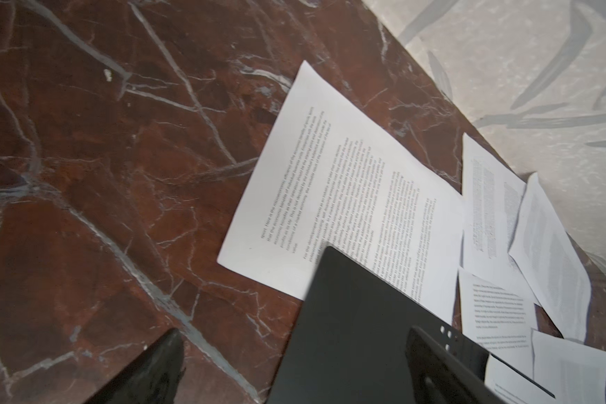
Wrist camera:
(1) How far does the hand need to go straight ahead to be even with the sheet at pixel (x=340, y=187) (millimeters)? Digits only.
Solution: 170
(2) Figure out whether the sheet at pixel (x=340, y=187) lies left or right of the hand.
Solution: right
